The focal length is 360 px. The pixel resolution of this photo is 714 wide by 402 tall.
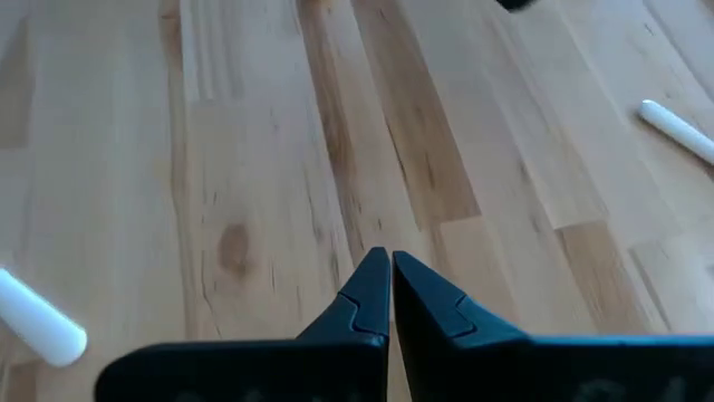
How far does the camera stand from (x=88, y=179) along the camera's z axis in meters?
0.215

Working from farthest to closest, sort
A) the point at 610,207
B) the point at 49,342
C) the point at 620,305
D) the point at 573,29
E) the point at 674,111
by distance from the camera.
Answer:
the point at 573,29
the point at 674,111
the point at 610,207
the point at 620,305
the point at 49,342

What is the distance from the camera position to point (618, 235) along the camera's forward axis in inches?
9.22

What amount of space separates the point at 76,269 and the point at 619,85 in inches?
15.47

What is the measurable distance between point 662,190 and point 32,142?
0.414 metres

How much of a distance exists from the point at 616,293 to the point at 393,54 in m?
0.221

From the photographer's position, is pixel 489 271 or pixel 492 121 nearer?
pixel 489 271

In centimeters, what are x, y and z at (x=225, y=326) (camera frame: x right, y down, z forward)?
(-7.3, 6.6, 19.2)

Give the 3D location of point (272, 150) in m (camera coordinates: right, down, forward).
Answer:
(-0.059, -0.034, 0.235)

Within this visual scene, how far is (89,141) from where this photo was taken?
0.225 m

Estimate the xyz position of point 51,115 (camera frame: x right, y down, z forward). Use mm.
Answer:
(-199, -55, 229)

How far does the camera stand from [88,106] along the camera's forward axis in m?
0.234

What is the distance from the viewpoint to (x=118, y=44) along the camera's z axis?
0.256 m

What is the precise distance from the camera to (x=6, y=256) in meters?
0.195

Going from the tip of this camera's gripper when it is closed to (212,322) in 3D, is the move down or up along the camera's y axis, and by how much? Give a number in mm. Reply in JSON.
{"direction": "down", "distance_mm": 45}

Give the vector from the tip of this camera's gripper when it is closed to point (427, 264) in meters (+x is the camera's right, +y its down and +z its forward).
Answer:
(0.028, 0.018, 0.106)

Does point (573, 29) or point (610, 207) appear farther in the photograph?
point (573, 29)

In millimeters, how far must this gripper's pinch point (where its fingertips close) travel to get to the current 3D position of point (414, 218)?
119

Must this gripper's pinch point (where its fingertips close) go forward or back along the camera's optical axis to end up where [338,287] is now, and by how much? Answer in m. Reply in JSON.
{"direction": "forward", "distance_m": 0.096}

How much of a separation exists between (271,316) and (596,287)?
7.59 inches

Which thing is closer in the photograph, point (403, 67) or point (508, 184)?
point (508, 184)

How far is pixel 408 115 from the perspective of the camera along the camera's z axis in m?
0.255

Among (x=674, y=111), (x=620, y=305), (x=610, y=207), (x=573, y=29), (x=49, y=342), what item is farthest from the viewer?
(x=573, y=29)

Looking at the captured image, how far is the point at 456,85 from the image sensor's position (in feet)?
0.885

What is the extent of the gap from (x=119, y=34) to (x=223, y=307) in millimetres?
214

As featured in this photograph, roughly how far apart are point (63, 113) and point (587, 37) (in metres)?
0.397

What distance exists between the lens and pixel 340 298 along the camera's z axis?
7.2 centimetres
